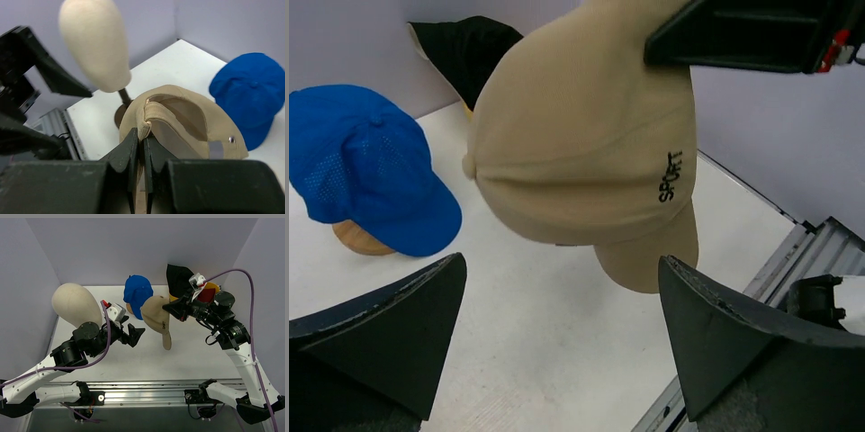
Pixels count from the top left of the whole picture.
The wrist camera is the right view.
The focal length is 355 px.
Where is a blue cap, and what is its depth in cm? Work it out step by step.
Location: (365, 166)
Opposite edges: (322, 86), (404, 254)
Size in pixels = √((404 - 322)² + (254 - 86)²) = 187 px
Physical size ≈ 24.8 cm
Depth = focal length · physical size / size in pixels = 355 · 24.8 / 187 = 47.1 cm
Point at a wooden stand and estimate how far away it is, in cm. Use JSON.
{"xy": [361, 238], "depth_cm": 55.2}
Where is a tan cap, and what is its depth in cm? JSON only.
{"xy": [587, 144], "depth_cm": 18.5}
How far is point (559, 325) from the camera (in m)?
0.53
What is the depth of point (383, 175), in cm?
44.9
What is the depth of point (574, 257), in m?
0.60
